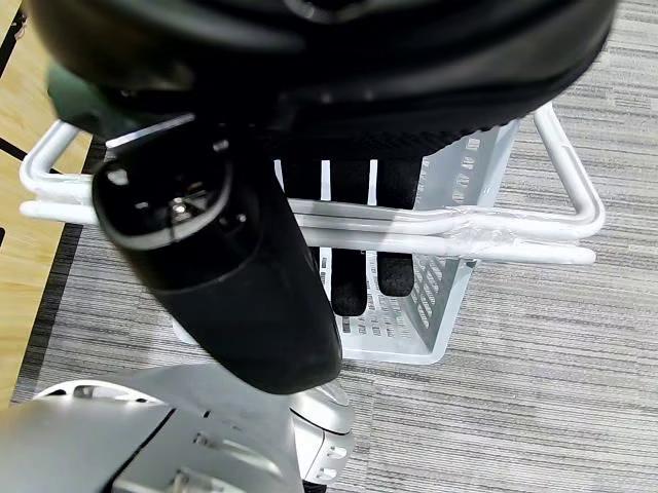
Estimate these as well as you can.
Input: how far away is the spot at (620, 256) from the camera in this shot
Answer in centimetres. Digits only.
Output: 62.2
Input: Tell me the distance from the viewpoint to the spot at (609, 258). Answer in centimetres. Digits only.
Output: 62.2
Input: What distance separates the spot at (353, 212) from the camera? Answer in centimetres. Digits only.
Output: 10.1
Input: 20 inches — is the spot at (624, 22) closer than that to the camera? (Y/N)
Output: N.
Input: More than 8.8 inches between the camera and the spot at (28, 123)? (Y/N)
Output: Y.
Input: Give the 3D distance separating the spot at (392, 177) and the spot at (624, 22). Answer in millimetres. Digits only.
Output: 1123
